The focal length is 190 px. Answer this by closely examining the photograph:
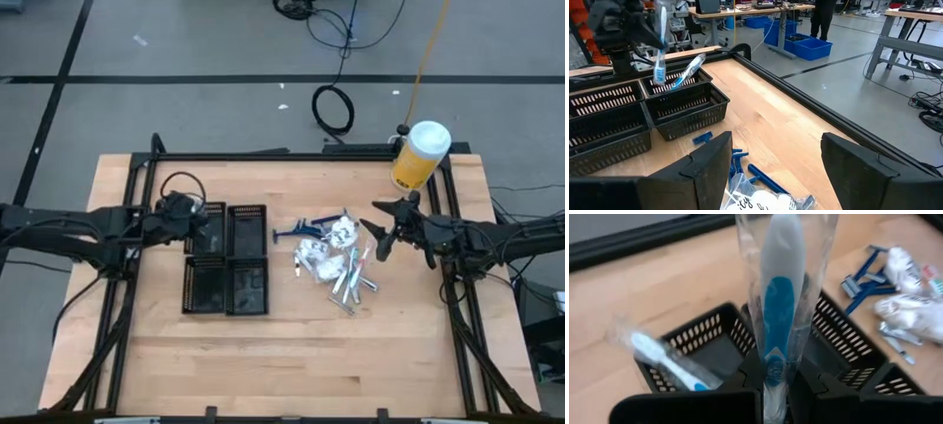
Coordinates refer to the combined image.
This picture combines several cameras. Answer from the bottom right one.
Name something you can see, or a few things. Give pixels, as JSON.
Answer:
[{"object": "clear wrapper", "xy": [782, 301]}]

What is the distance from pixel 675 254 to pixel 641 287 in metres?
0.075

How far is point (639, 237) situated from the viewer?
0.926 feet

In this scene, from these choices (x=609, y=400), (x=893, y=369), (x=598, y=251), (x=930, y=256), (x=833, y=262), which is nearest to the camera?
(x=609, y=400)

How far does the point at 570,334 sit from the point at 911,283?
50.2 cm

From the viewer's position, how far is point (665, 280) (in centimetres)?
27.4

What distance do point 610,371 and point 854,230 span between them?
20.15 inches

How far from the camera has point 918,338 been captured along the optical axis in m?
0.299

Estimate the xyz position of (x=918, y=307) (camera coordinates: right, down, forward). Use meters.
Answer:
(0.238, -0.020, 0.276)

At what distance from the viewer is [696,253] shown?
0.307 m

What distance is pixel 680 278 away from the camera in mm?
281

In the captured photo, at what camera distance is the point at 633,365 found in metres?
0.217

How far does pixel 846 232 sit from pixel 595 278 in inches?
18.37

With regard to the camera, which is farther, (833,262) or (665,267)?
(833,262)

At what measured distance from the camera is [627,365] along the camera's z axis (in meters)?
0.215

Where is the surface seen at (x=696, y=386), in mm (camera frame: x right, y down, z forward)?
(-57, 61, 176)

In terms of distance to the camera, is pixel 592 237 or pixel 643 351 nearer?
pixel 643 351

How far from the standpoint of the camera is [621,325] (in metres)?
0.234
